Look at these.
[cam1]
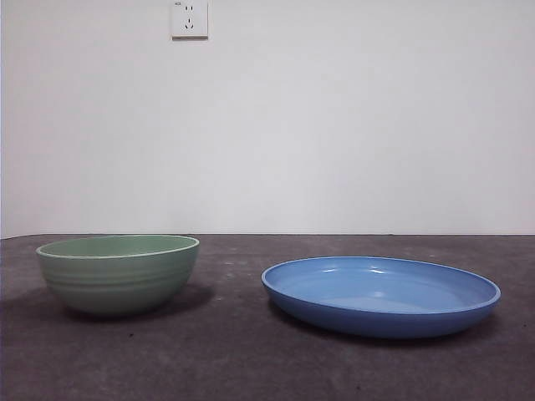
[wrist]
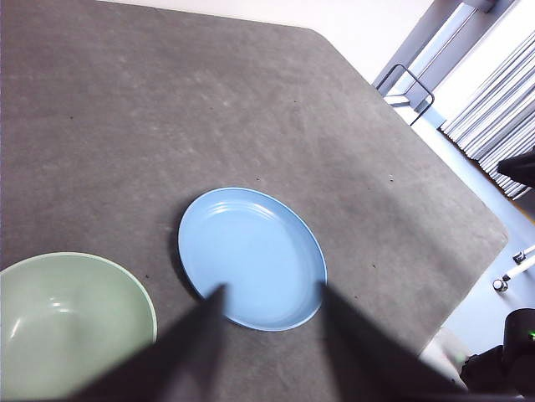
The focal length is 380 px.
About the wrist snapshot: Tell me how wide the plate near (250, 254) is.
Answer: about 19.9 centimetres
